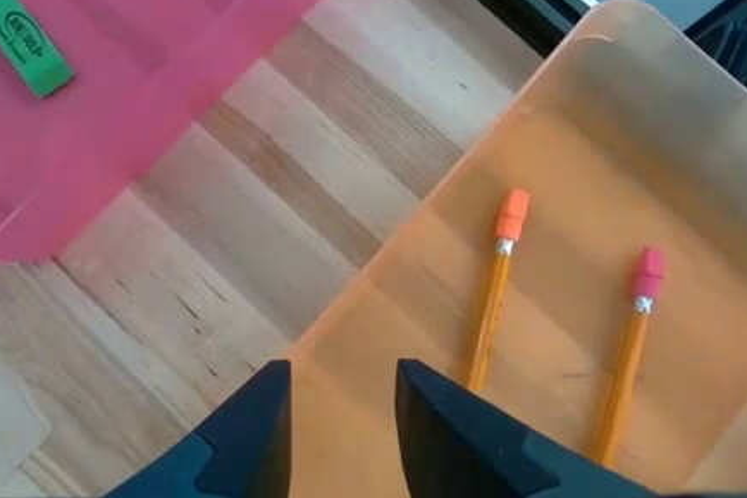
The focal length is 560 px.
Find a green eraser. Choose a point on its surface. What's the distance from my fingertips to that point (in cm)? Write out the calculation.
Where the fingertips would meet: pixel (352, 383), depth ≈ 10.9 cm
Green eraser: pixel (19, 45), depth ≈ 24.7 cm
Ahead = object depth − fingertip depth = 24.7 − 10.9 = 13.8 cm
Right of the fingertips ≈ -13.5 cm
Down from the fingertips ≈ -12.7 cm
Distance = √(ahead² + right² + down²) = √(13.8² + (-13.5)² + (-12.7)²) = 23.1 cm
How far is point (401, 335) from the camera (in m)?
0.251
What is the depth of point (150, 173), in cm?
25.3
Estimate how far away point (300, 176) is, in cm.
25.7
